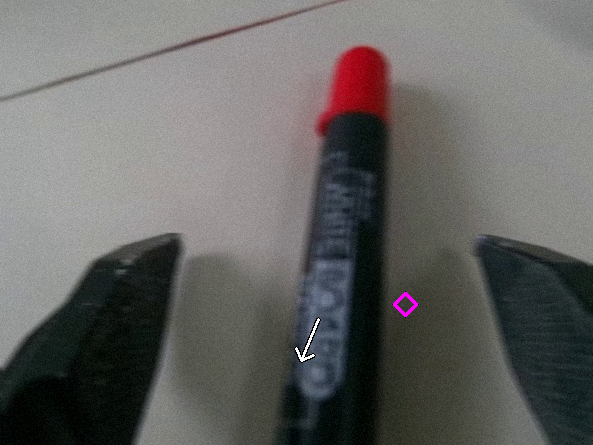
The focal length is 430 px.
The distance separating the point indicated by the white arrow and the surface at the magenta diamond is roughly 3.6 centimetres.
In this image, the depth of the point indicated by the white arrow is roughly 7.8 centimetres.
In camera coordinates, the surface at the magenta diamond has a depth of 10.3 centimetres.
